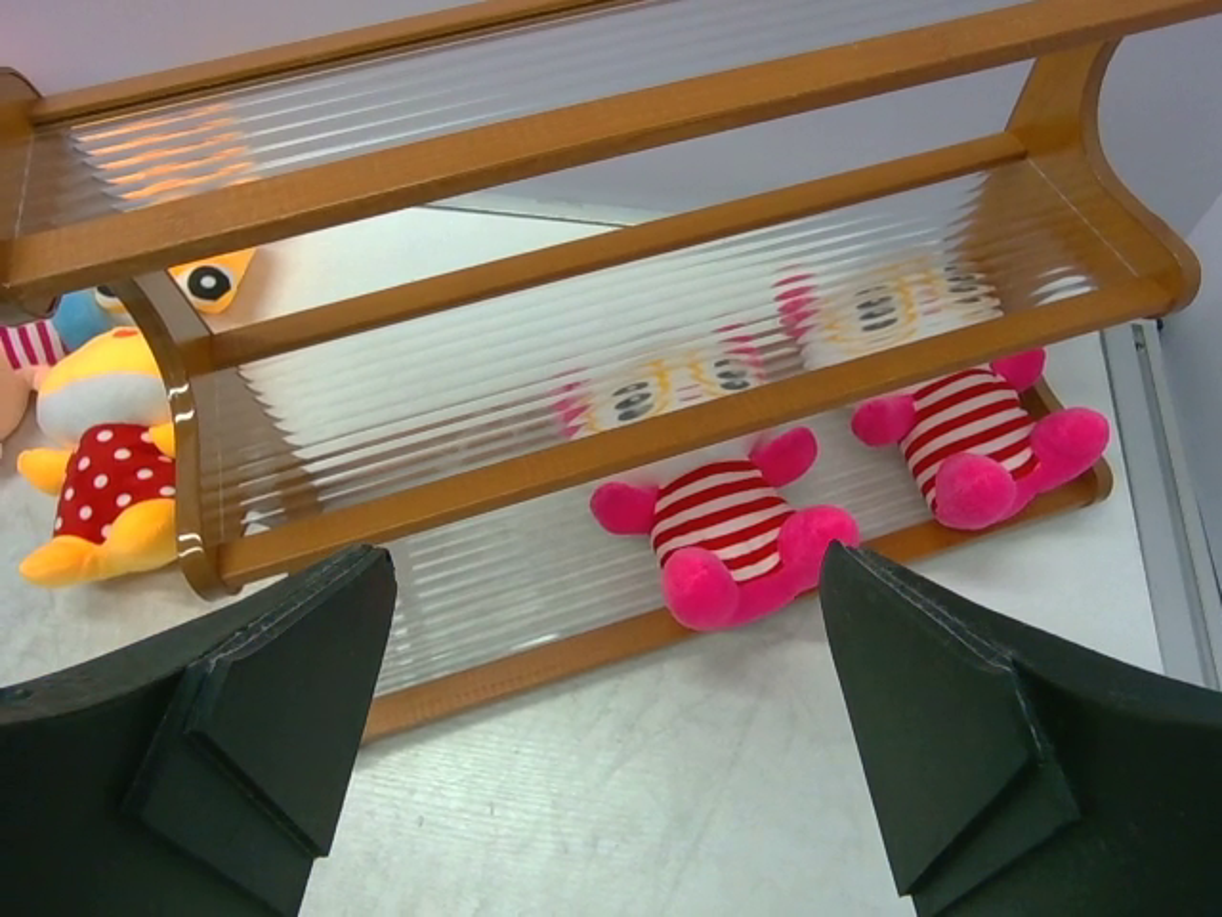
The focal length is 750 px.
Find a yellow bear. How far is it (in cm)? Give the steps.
Location: (104, 409)
Endpoints: (94, 339), (98, 580)
Span in pixels = √((98 - 94)² + (580 - 339)²) = 241 px
Actual span ≈ 15.7 cm
Distance from the camera = focal length · actual span / span in pixels = 750 · 15.7 / 241 = 48.9 cm
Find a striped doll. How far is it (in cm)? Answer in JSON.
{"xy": [982, 457], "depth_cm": 40.3}
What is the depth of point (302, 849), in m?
0.111
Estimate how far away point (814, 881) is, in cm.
37.8
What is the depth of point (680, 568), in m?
0.373
